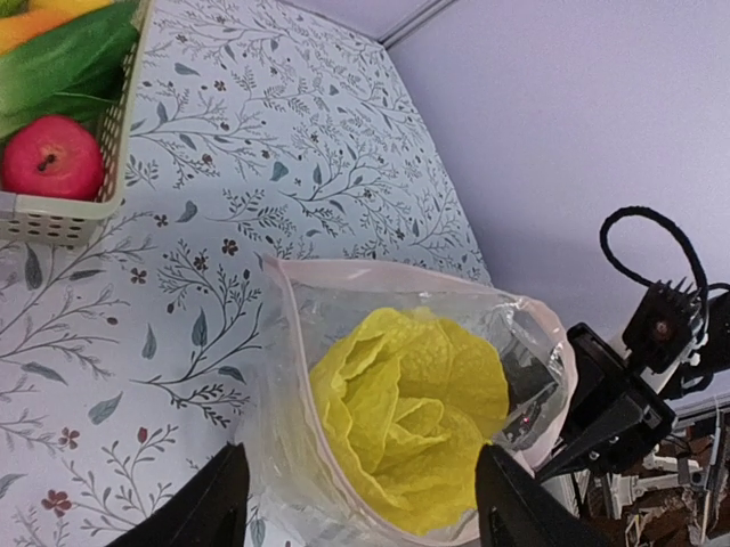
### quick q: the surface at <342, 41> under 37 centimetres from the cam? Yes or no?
no

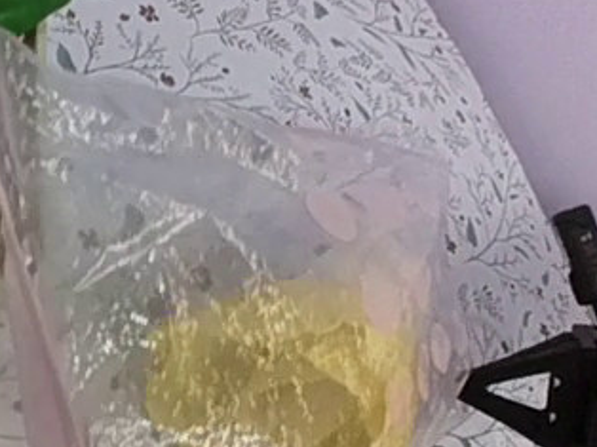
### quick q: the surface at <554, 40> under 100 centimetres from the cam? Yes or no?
yes

